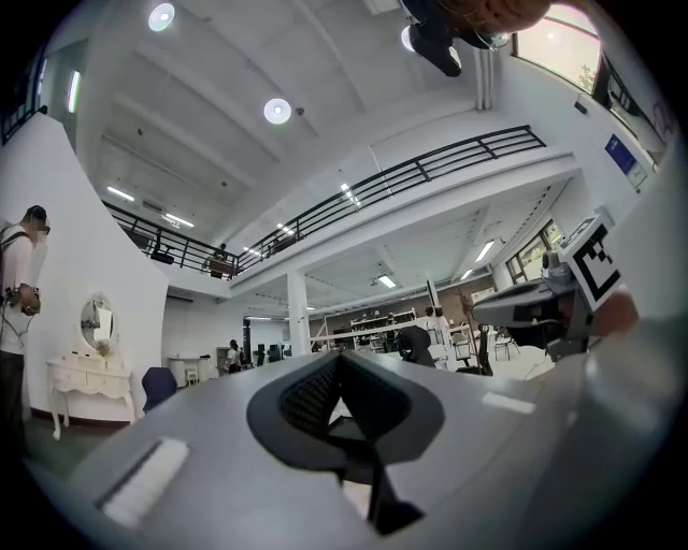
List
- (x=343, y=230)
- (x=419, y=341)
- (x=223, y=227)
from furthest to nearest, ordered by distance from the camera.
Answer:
1. (x=223, y=227)
2. (x=343, y=230)
3. (x=419, y=341)

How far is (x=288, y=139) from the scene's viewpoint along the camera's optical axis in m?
3.906

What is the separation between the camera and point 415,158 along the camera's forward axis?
2.477 metres

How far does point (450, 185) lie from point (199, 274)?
531.4 centimetres

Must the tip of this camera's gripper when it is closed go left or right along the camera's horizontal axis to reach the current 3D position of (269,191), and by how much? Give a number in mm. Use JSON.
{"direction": "left", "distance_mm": 2345}

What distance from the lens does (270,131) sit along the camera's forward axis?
357.3 cm

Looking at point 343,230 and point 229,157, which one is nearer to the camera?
point 343,230

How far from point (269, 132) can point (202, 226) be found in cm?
506.7

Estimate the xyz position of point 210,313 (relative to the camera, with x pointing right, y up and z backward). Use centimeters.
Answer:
(-428.1, -130.8, -439.7)

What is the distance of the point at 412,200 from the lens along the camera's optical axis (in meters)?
2.044

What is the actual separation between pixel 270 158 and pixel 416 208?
4881 mm

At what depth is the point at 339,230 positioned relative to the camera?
2.494 m

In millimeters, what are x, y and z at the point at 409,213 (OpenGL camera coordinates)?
(940, 838, -2097)

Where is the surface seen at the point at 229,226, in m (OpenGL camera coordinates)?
(-4.428, 1.869, -5.582)

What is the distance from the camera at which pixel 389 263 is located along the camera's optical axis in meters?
3.565

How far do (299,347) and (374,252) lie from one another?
2307mm

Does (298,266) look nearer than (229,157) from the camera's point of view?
Yes

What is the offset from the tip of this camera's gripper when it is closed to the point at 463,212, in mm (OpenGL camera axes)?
(1704, 911, -1779)

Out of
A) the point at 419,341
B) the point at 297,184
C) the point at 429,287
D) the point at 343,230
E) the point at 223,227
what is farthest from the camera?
the point at 223,227

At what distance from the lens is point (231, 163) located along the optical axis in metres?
4.102

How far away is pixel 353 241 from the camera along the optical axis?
2423 millimetres

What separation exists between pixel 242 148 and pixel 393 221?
16.805 feet

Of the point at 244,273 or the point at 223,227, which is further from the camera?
the point at 223,227

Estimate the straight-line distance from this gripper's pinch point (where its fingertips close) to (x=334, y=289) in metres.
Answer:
5.134

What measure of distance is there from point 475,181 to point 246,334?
30.069ft

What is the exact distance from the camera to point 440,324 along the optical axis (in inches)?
67.55

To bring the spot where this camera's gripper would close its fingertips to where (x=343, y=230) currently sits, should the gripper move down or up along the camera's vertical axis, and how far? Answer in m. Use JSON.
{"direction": "up", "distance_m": 0.719}
